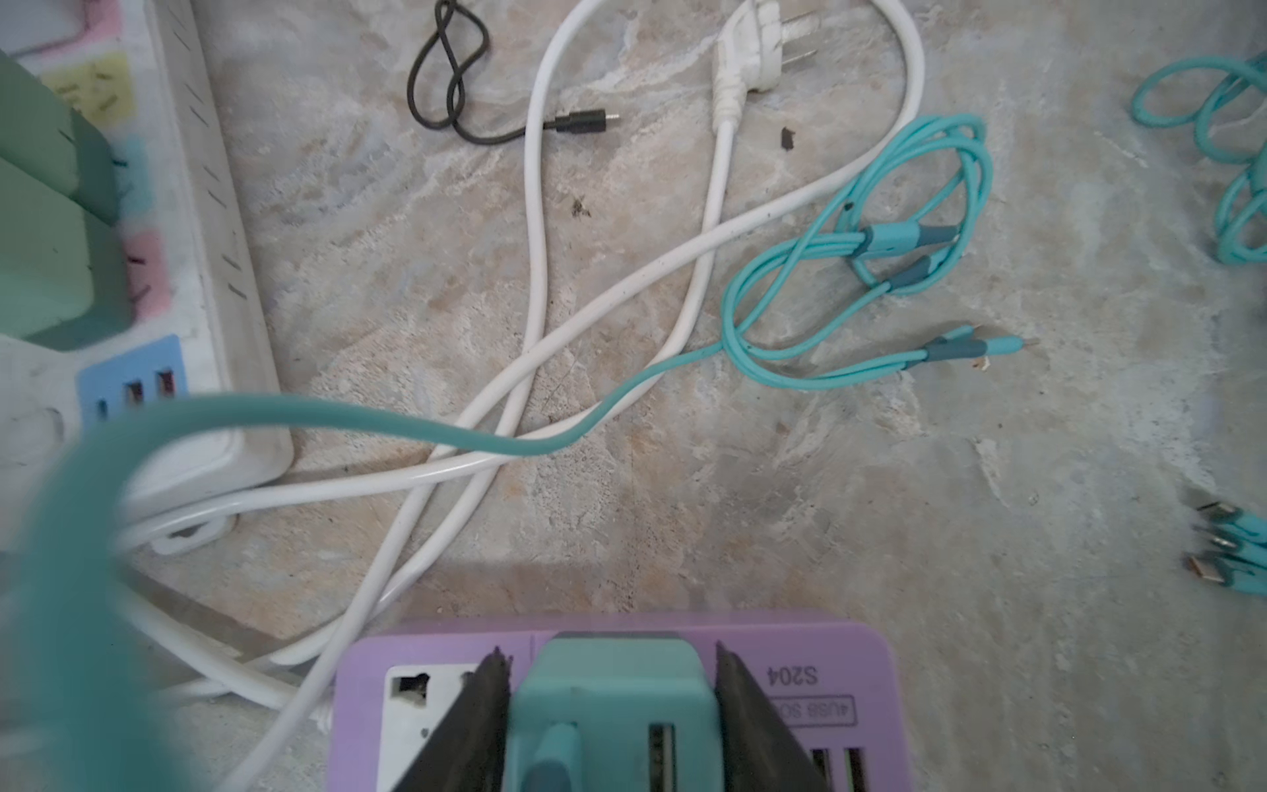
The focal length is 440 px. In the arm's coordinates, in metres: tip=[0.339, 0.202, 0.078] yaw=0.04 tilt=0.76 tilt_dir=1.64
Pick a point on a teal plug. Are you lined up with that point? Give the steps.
Teal plug: at (611, 692)
Going straight down, the gripper lands at: (604, 681)
Gap right in the picture ≈ 0.002 m
Gap up in the picture ≈ 0.001 m
Picture right, in the arm's axes = (cos(yaw), sin(yaw)) = (cos(0.04), sin(0.04)) = (0.999, 0.040)
Picture up, in the arm's axes = (-sin(yaw), cos(yaw)) = (-0.040, 0.999)
Move = gap right × picture right + gap up × picture up = 0.002 × (0.999, 0.040) + 0.001 × (-0.040, 0.999) = (0.002, 0.001) m
Target = tip + move = (0.339, 0.202) + (0.002, 0.001) = (0.341, 0.203) m
Length of the move = √(0.002² + 0.001²) = 0.002 m
Lined up (within 0.02 m)? 0.002 < 0.02, so yes
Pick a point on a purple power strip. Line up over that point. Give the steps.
Purple power strip: at (822, 659)
Going straight down, the gripper lands at: (604, 681)
Gap right in the picture ≈ 0.062 m
Gap up in the picture ≈ -0.001 m
Picture right, in the arm's axes = (cos(yaw), sin(yaw)) = (cos(0.04), sin(0.04)) = (0.999, 0.040)
Picture up, in the arm's axes = (-sin(yaw), cos(yaw)) = (-0.040, 0.999)
Move = gap right × picture right + gap up × picture up = 0.062 × (0.999, 0.040) + (-0.001) × (-0.040, 0.999) = (0.062, 0.001) m
Target = tip + move = (0.339, 0.202) + (0.062, 0.001) = (0.401, 0.203) m
Length of the move = √(0.062² + 0.001²) = 0.062 m
Lined up before the move (within 0.02 m)? 0.062 ≥ 0.02, so no
